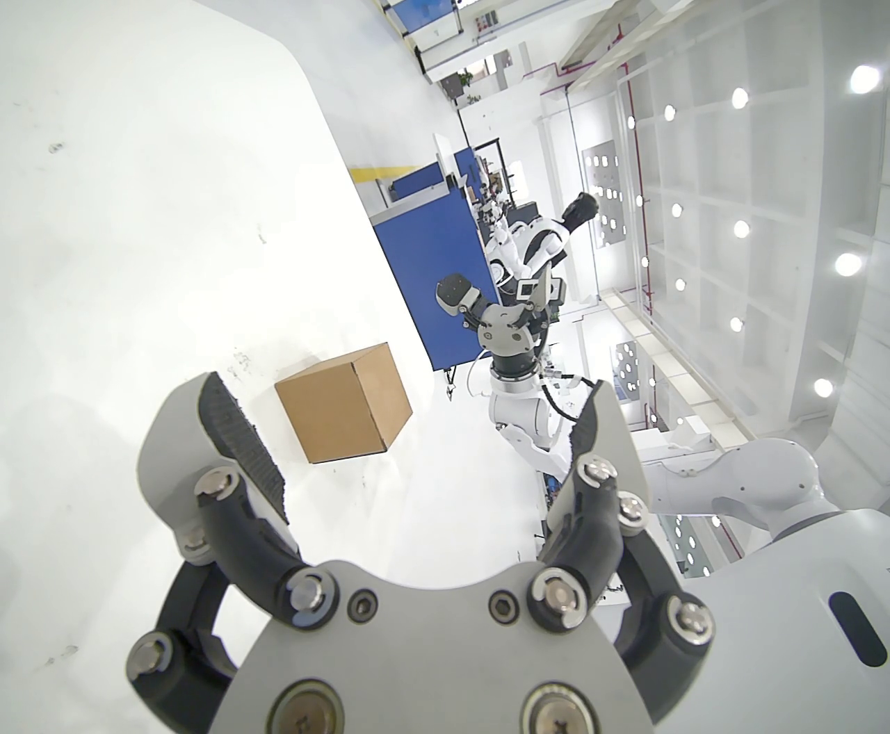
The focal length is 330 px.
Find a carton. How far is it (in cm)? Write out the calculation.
Position in the image: (344, 410)
Edge pixels: (293, 428), (404, 388)
Span in the image = sqrt((404 - 293)^2 + (428 - 388)^2) = 118 px
Actual span: about 11.0 cm
Depth = focal length * actual span / span in the image = 330 * 11.0 / 118 = 30.8 cm
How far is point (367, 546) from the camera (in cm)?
35.5
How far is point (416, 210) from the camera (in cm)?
105.3
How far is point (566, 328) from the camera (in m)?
6.935
